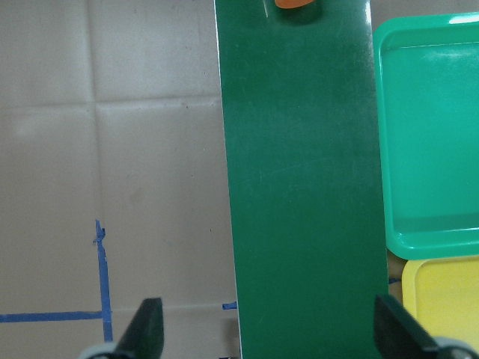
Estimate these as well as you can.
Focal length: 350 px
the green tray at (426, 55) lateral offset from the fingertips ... 20 centimetres right
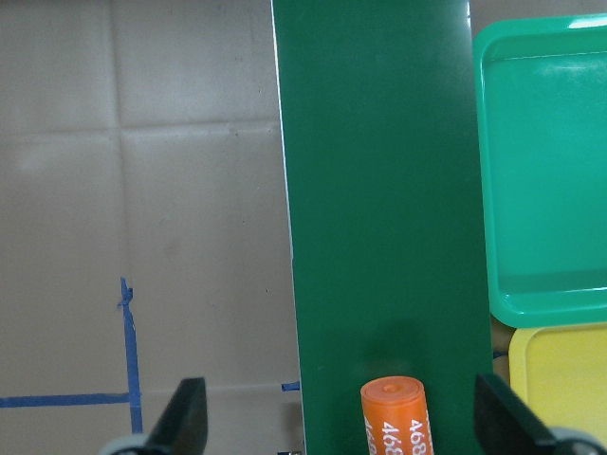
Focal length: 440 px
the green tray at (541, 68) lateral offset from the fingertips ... 20 centimetres right
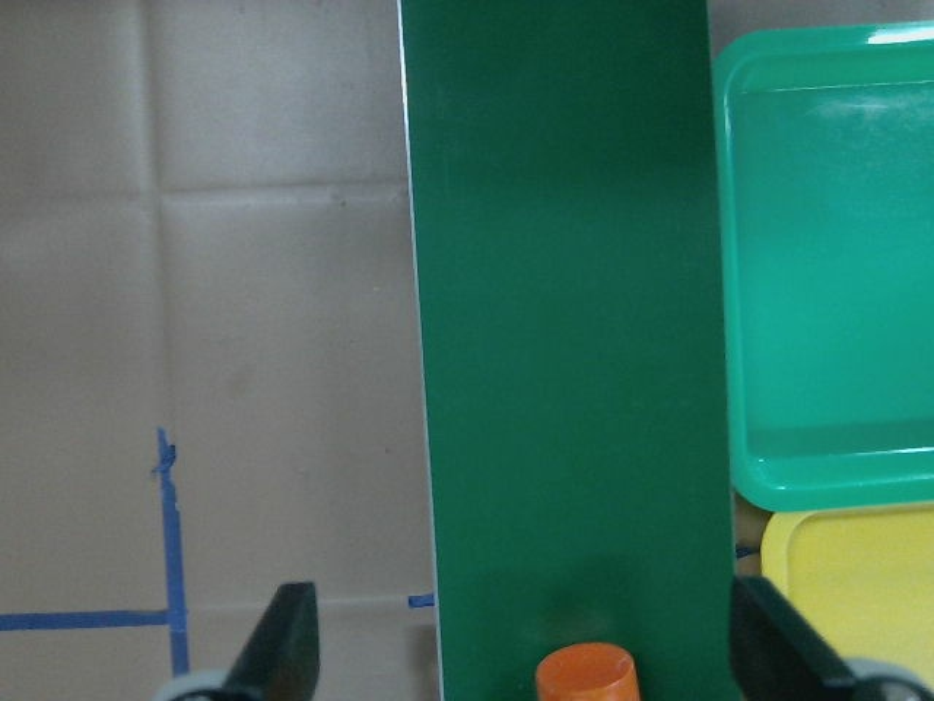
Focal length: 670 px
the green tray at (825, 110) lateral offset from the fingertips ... 20 centimetres right
